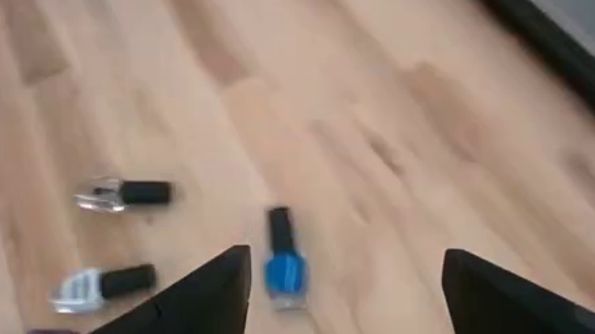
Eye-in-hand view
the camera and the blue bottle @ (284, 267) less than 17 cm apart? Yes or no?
no
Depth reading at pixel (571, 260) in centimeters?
about 25.8 cm
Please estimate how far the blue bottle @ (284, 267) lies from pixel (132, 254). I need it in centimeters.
about 10.3 cm
